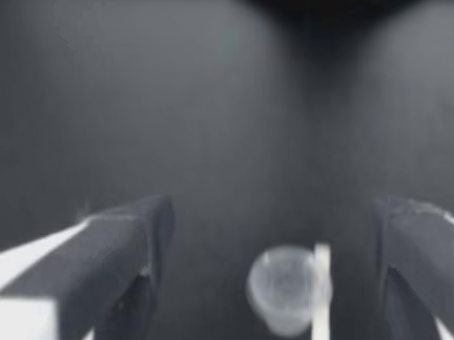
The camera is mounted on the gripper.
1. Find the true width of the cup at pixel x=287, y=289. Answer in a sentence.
I'd say 42 millimeters.
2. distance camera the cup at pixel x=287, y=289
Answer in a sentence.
Its depth is about 379 millimeters.
